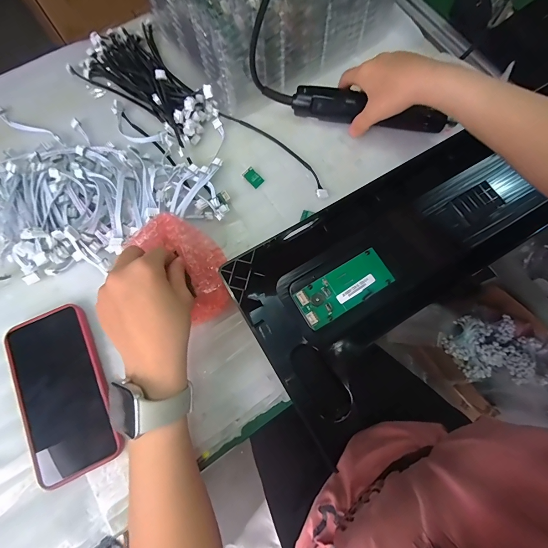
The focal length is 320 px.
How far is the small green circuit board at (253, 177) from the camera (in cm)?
40.6
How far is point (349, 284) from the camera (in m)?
0.351
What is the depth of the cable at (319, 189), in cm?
41.7
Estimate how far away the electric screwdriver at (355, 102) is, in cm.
41.6
